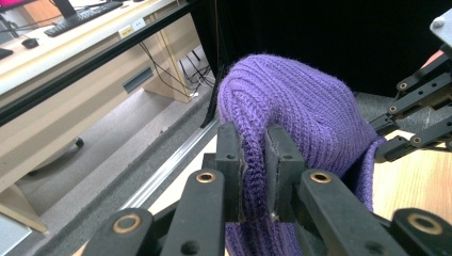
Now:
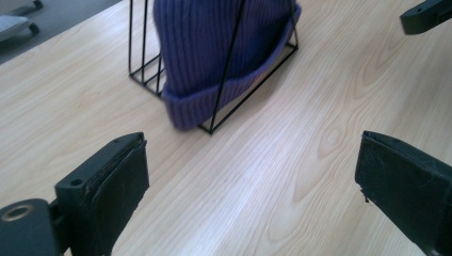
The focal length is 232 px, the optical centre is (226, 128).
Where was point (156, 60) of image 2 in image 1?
out of view
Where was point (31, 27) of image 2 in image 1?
[77, 142]
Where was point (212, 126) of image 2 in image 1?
out of view
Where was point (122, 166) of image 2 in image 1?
on the gripper
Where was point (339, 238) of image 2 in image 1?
out of view
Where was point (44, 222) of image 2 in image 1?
on the gripper
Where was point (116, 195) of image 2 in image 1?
on the gripper
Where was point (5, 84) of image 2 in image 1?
out of view
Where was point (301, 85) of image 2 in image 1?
out of view
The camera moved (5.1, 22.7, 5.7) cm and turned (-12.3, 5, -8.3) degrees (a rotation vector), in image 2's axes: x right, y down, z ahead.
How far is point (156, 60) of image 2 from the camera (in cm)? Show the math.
In image 1: out of view, so can't triangulate
Depth ≈ 34.7 cm
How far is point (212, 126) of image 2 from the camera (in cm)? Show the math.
In image 1: out of view, so can't triangulate
Depth ≈ 25.9 cm
